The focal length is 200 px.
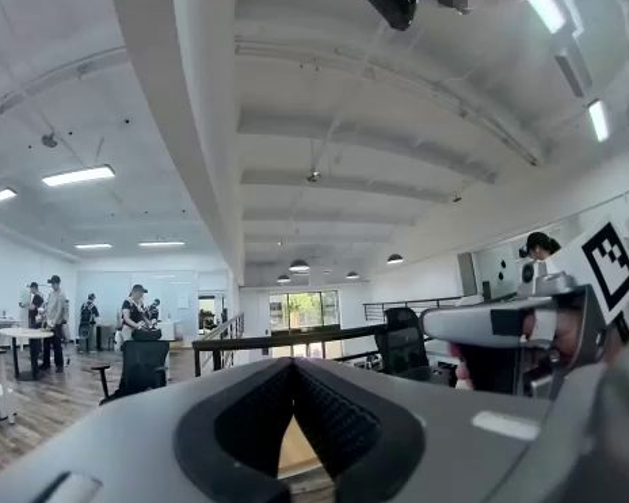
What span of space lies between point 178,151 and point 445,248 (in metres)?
7.21

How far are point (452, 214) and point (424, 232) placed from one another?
1067mm

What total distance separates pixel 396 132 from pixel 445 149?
1.28 meters

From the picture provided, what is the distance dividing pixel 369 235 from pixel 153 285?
6.96m

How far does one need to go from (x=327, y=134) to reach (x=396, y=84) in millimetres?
1161

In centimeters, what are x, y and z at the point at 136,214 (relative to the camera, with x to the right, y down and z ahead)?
(-473.2, -104.7, 430.5)

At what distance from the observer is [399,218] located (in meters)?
6.57

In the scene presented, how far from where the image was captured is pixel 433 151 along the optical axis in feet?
11.68

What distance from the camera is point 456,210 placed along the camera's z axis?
5966mm

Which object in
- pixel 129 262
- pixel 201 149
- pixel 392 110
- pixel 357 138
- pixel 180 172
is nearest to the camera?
pixel 201 149

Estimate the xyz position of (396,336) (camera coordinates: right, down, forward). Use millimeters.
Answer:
(686, 697, 1564)

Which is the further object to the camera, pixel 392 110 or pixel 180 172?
pixel 392 110

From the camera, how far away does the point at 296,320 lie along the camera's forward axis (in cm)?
583.0

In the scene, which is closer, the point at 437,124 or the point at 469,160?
the point at 437,124

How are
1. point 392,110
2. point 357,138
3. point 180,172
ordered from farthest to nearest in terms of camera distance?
point 357,138 → point 392,110 → point 180,172

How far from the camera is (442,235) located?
247.29 inches

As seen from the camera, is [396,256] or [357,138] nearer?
[357,138]

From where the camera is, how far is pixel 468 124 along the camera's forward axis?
9.128 feet

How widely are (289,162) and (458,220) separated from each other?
5704 mm

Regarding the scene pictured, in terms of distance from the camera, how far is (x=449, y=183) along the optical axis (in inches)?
192.16

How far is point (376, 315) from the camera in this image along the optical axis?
6.36m

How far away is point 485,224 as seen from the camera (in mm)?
5477

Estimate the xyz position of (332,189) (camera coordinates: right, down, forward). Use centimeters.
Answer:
(43.5, -145.7, 469.3)
